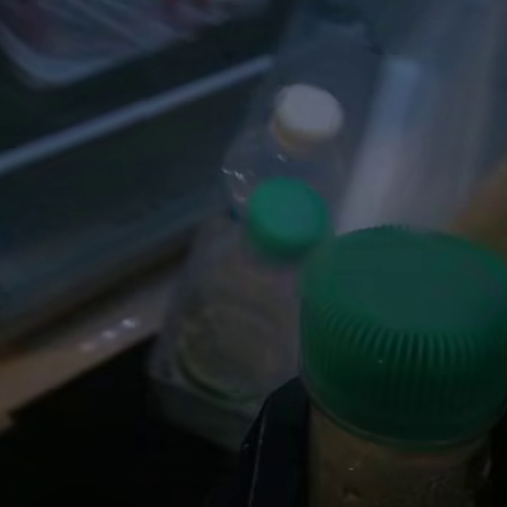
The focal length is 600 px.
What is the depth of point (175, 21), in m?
0.53
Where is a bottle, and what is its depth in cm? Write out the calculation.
Pixel: (405, 495)
Endpoints: (310, 428), (492, 428)
Size in pixels = 492 − 310 = 182 px
Actual size ≈ 2.3 cm
Depth = focal length × actual size / size in pixels = 600 × 2.3 / 182 = 7.6 cm
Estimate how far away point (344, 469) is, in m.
0.08
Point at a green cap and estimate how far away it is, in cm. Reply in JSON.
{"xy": [412, 355], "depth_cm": 6.5}
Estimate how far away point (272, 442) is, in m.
0.07
